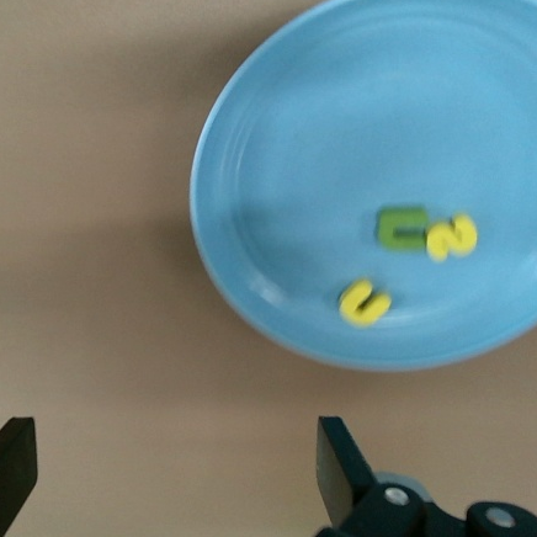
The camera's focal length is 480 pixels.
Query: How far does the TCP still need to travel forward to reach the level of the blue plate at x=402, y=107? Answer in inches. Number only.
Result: 2.7
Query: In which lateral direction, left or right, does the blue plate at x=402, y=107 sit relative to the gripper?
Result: right
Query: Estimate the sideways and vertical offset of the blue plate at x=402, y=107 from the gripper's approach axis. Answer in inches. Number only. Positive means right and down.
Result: 4.0, -4.8
